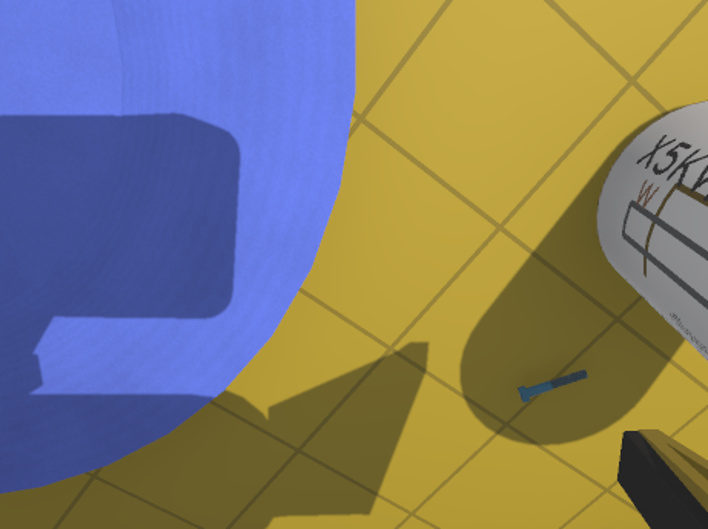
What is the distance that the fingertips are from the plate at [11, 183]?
113 mm, roughly.
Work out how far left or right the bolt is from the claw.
Looks like 68 mm right.
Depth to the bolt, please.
187 mm from the camera.
